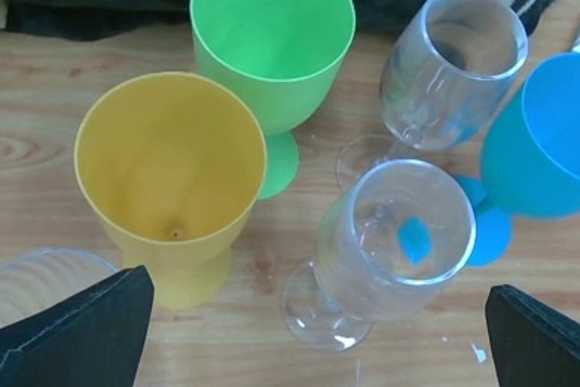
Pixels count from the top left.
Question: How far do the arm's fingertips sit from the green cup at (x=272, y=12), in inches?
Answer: 9.4 inches

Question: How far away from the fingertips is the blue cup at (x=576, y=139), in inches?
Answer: 10.5 inches

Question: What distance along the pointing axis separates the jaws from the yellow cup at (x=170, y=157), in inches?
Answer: 5.9 inches

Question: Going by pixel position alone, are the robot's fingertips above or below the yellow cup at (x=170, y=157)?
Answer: below

